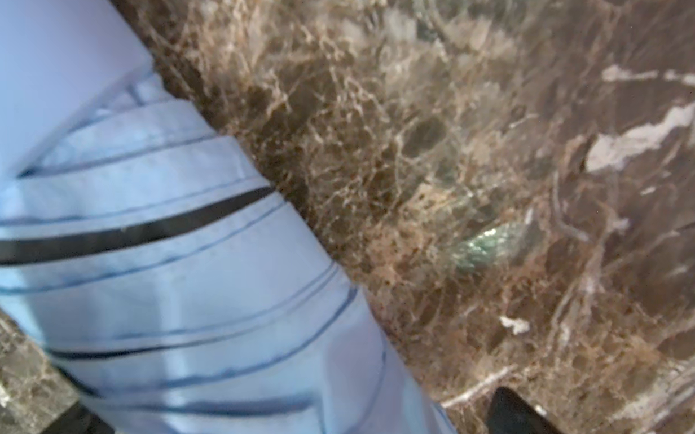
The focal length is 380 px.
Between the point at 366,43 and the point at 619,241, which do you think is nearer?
the point at 366,43

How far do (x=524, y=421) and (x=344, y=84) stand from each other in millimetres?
80

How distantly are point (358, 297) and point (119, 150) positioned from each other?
0.185 ft

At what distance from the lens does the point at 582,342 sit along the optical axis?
0.447ft

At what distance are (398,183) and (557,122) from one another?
0.039 meters

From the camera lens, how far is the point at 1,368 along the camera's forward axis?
110mm

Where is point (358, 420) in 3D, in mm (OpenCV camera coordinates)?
(2, 40, 83)

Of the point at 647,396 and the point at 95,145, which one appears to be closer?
the point at 95,145

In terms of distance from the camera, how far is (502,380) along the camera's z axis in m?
0.141

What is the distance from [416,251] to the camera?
0.355 ft

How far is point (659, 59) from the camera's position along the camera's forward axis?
0.296ft

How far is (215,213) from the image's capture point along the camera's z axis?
2.51 inches

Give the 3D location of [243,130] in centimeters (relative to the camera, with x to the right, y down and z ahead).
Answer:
(-2.4, -1.9, 8.4)

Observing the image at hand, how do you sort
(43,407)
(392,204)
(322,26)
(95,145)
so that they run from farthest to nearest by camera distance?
1. (43,407)
2. (392,204)
3. (322,26)
4. (95,145)

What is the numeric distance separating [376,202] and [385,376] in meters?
0.038

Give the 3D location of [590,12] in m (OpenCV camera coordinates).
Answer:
(0.050, -0.040, 0.083)

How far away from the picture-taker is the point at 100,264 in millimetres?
59

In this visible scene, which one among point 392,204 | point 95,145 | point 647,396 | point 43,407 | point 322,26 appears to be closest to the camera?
point 95,145

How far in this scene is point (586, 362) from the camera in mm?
142

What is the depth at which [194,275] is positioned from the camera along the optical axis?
0.064m

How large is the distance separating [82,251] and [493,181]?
0.091 metres

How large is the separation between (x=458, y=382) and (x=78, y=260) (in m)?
0.124

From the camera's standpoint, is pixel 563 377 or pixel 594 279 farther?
pixel 563 377
